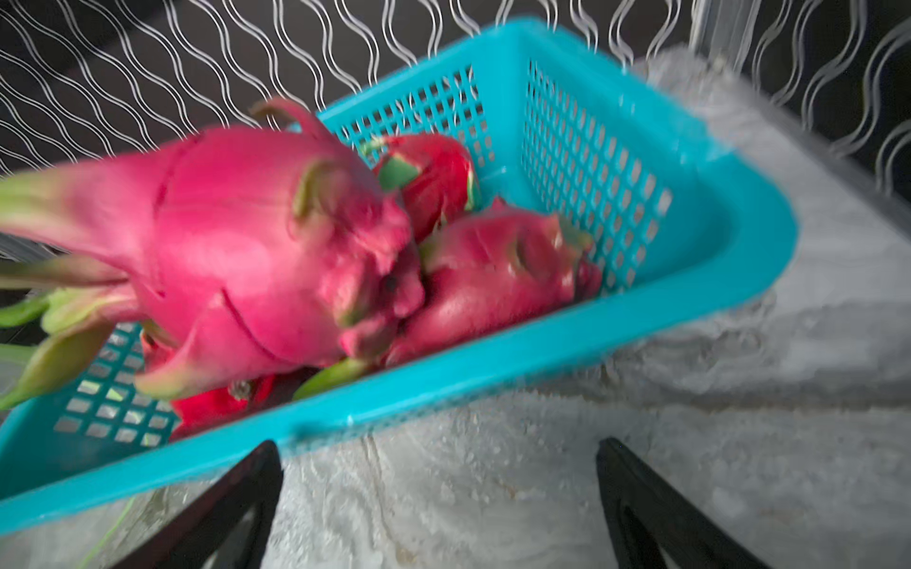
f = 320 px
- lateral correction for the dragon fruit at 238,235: left
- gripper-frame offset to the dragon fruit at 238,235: left 2.6 inches, up 2.1 inches and forward 1.3 inches
